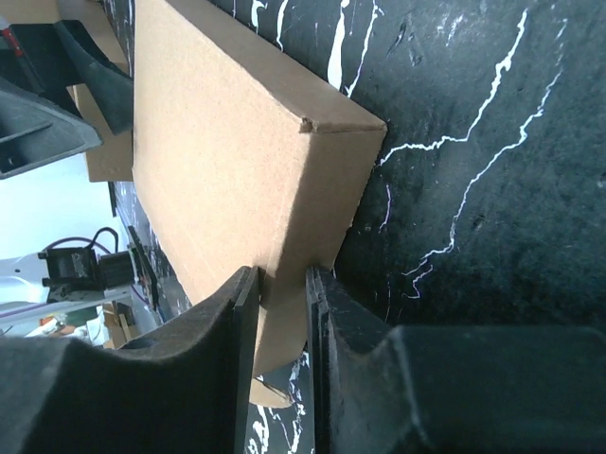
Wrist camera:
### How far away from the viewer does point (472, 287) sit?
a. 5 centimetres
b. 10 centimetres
b. 10 centimetres

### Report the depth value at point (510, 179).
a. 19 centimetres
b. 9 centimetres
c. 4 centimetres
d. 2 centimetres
b. 9 centimetres

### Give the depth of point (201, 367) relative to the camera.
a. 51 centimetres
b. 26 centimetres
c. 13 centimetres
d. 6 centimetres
d. 6 centimetres

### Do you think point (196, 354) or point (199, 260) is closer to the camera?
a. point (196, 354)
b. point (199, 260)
a. point (196, 354)

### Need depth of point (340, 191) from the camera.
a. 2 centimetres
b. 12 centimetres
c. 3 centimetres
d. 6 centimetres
b. 12 centimetres

